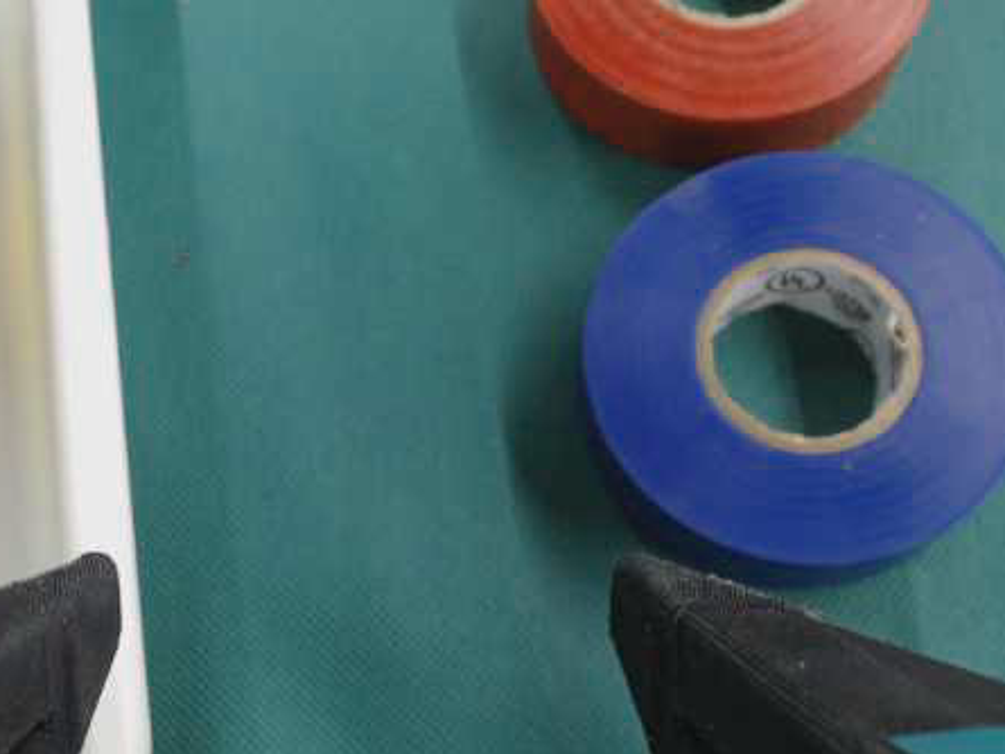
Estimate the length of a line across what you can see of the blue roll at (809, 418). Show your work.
Real size ≈ 7.6 cm
Endpoints: (809, 154), (809, 581)
Apparent size = 581 - 154 = 427 px
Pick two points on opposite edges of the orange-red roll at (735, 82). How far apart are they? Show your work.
Real size ≈ 6.1 cm
Endpoints: (549, 82), (886, 82)
Apparent size = 886 - 549 = 337 px
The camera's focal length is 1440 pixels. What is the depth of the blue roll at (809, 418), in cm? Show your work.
Distance from the camera = focal length * real size / apparent size = 1440 * 7.6 / 427 = 25.6 cm
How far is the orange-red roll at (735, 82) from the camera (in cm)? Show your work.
Distance from the camera = focal length * real size / apparent size = 1440 * 6.1 / 337 = 26.1 cm
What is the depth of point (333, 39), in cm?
28.9
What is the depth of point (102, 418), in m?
0.23
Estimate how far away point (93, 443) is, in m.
0.23
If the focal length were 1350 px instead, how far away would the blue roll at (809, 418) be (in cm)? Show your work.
Distance from the camera = focal length * real size / apparent size = 1350 * 7.6 / 427 = 24.0 cm
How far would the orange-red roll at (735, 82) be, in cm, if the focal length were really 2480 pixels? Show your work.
Distance from the camera = focal length * real size / apparent size = 2480 * 6.1 / 337 = 44.9 cm
